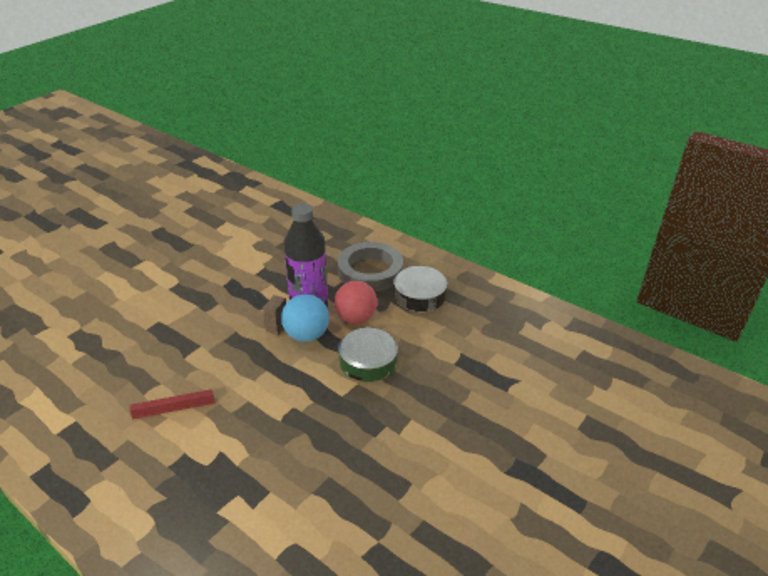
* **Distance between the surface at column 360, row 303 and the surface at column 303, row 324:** 9.4 cm
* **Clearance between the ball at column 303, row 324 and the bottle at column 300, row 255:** 0.8 cm
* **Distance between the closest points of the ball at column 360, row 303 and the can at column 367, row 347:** 2.5 cm
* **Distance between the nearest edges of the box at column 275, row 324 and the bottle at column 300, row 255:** 2.2 cm
